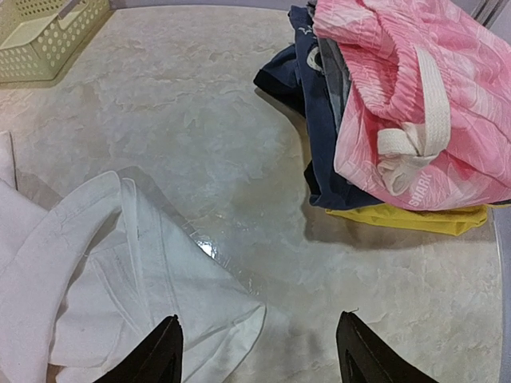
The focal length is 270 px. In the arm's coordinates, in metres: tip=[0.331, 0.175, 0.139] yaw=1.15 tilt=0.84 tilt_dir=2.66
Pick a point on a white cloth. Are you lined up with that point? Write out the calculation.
White cloth: pixel (97, 267)
Where the gripper would land if lowered straight down: (249, 316)
Error right in the image ~ -0.123 m
Error up in the image ~ 0.030 m
Image right, in the arm's axes = (cos(yaw), sin(yaw)) = (cos(1.15), sin(1.15)) = (0.408, 0.913)
Image up, in the arm's axes = (-sin(yaw), cos(yaw)) = (-0.913, 0.408)
Move = error right * image right + error up * image up = -0.123 * (0.408, 0.913) + 0.030 * (-0.913, 0.408) = (-0.078, -0.100) m
New position = tip + move = (0.331, 0.175) + (-0.078, -0.100) = (0.253, 0.075) m
Length of the move = sqrt((-0.078)**2 + (-0.100)**2) = 0.127 m
Lined up (within 0.02 m)? 0.127 >= 0.02, so no
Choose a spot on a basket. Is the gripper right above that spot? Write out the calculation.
Basket: pixel (62, 27)
Where the gripper would land if lowered straight down: (249, 316)
Error right in the image ~ -0.268 m
Error up in the image ~ 0.335 m
Image right, in the arm's axes = (cos(yaw), sin(yaw)) = (cos(1.15), sin(1.15)) = (0.408, 0.913)
Image up, in the arm's axes = (-sin(yaw), cos(yaw)) = (-0.913, 0.408)
Move = error right * image right + error up * image up = -0.268 * (0.408, 0.913) + 0.335 * (-0.913, 0.408) = (-0.415, -0.108) m
New position = tip + move = (0.331, 0.175) + (-0.415, -0.108) = (-0.084, 0.067) m
Length of the move = sqrt((-0.415)**2 + (-0.108)**2) = 0.429 m
Lined up (within 0.02 m)? 0.429 >= 0.02, so no
